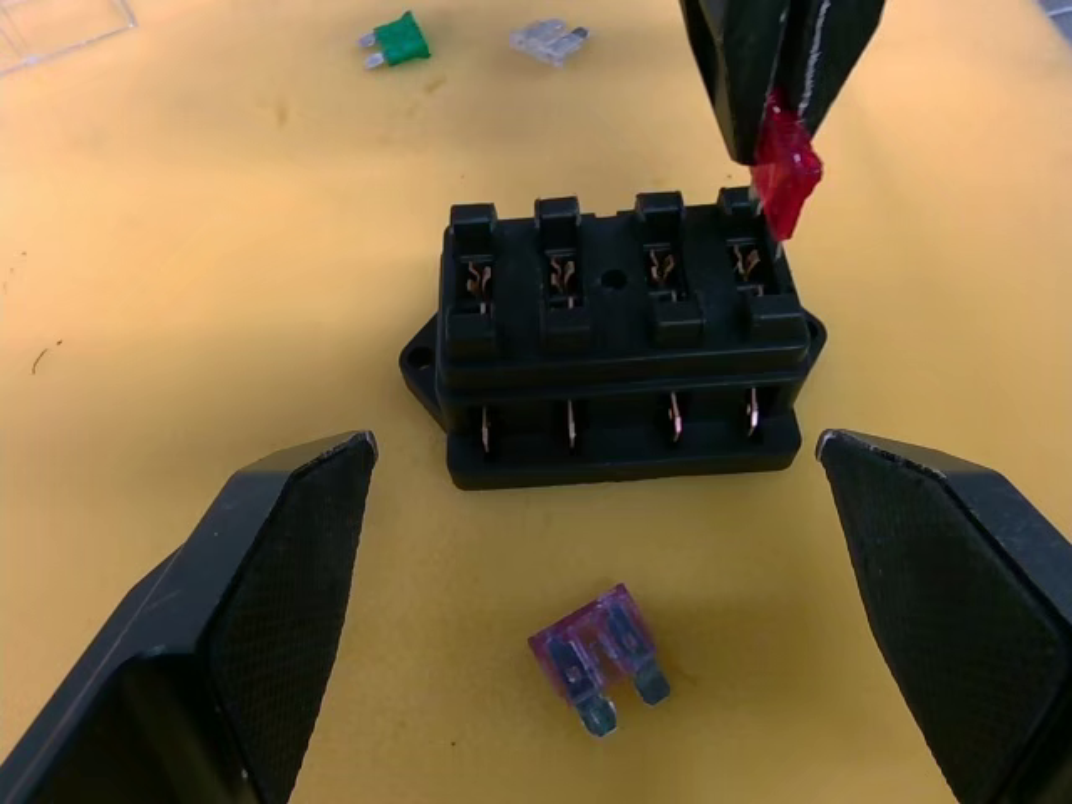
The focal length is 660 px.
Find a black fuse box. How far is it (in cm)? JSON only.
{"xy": [617, 342], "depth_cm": 11.3}
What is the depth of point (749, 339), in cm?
11.1
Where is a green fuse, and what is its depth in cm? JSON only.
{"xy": [397, 41], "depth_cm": 19.6}
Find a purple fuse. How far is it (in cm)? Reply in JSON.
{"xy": [600, 655], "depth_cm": 10.9}
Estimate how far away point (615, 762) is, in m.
0.10
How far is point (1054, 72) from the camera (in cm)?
17.8
